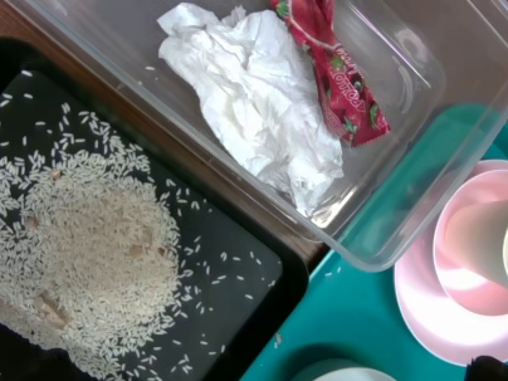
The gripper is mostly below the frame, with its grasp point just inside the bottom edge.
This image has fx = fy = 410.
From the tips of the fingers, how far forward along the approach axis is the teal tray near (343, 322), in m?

About 0.216 meters along the axis.

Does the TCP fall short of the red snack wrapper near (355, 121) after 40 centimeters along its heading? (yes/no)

No

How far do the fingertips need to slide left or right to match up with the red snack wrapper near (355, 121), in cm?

Probably 5.9 centimeters to the right.

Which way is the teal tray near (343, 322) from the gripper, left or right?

My answer: right.

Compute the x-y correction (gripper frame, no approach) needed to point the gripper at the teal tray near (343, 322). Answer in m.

It's 0.064 meters to the right and 0.162 meters down.

